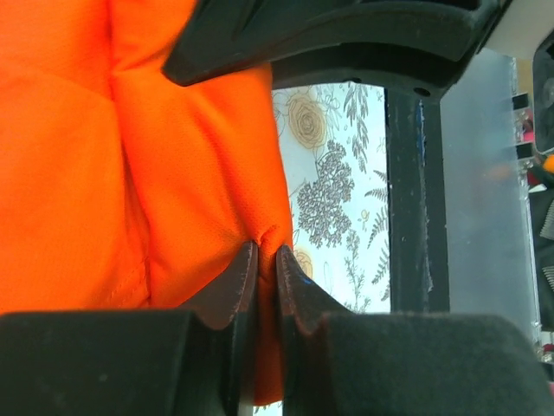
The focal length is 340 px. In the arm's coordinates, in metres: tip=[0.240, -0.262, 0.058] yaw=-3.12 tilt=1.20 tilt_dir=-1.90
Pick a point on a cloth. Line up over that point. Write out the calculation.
Cloth: pixel (172, 173)
Spot straight below the gripper: (217, 255)
Gap right in the image: about -0.039 m
Gap up in the image: about 0.031 m
Image right, in the arm's axes = (cos(yaw), sin(yaw)) = (cos(-3.12), sin(-3.12)) = (-1.000, -0.022)
Image up, in the arm's axes = (-sin(yaw), cos(yaw)) = (0.022, -1.000)
Move = gap right * image right + gap up * image up = -0.039 * (-1.000, -0.022) + 0.031 * (0.022, -1.000) = (0.040, -0.030) m
New position = tip + move = (0.240, -0.262) + (0.040, -0.030) = (0.280, -0.292) m
Length of the move = sqrt(0.040^2 + (-0.030)^2) = 0.050 m
Lined up before moving (within 0.02 m)? 0.050 >= 0.02, so no
